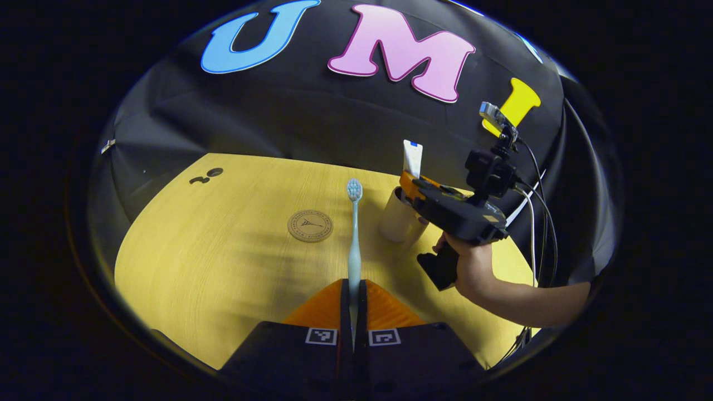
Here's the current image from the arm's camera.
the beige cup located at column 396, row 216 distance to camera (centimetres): 31.9
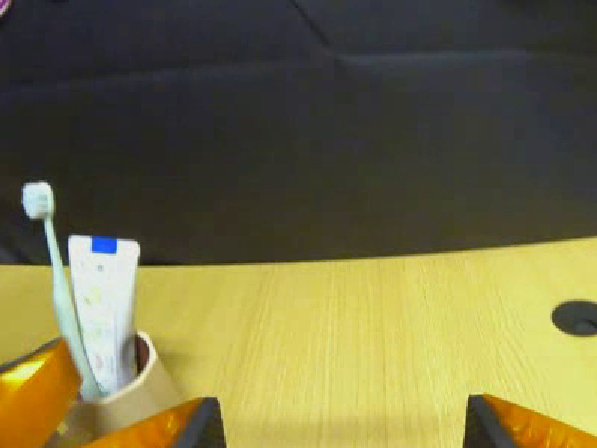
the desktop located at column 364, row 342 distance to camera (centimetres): 38.0
